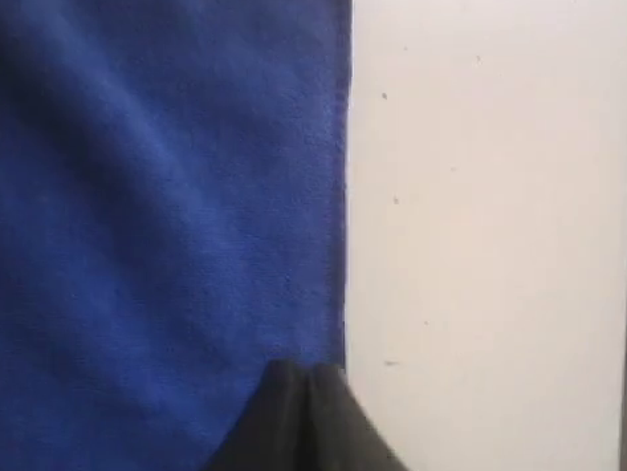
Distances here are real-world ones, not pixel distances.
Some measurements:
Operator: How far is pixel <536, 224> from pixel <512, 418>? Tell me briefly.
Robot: Estimated: 8.2 cm.
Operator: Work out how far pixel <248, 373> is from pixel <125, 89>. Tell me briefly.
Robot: That's roughly 10.2 cm.
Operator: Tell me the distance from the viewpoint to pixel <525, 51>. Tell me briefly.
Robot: The depth is 27.8 cm.
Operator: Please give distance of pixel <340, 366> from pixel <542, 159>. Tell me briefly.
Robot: Roughly 12.7 cm.
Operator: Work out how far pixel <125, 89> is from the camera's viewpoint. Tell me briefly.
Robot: I'd say 20.4 cm.
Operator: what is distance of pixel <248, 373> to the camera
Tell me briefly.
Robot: Somewhere near 22.5 cm.
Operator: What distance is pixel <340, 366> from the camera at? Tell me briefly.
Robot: About 24.0 cm from the camera.
